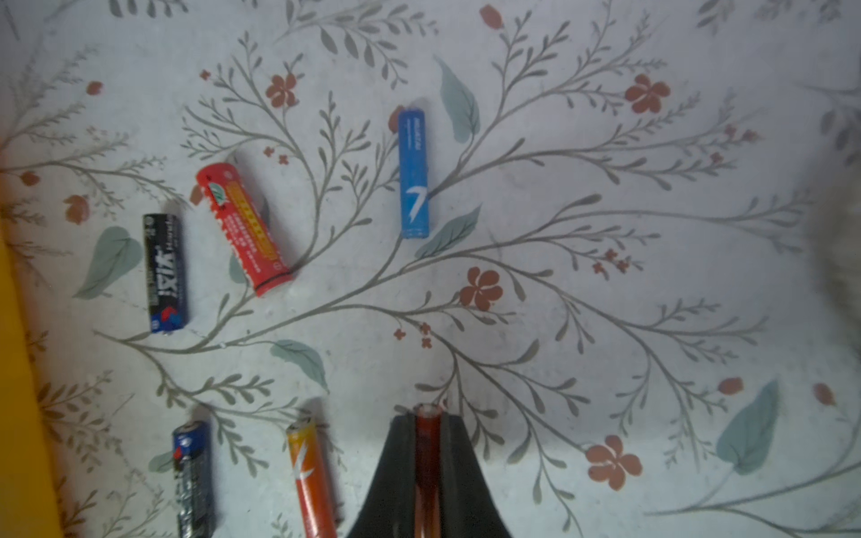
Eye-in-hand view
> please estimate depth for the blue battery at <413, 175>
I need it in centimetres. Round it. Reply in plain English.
The blue battery at <413, 175> is at a depth of 11cm.
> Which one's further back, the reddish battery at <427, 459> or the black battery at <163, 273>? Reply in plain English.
Checking the reddish battery at <427, 459> against the black battery at <163, 273>, the farther from the camera turns out to be the black battery.
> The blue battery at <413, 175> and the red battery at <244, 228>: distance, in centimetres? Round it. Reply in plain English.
The distance separating the blue battery at <413, 175> and the red battery at <244, 228> is roughly 6cm.
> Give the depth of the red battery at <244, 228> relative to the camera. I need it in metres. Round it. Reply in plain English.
In camera coordinates, the red battery at <244, 228> has a depth of 0.11m.
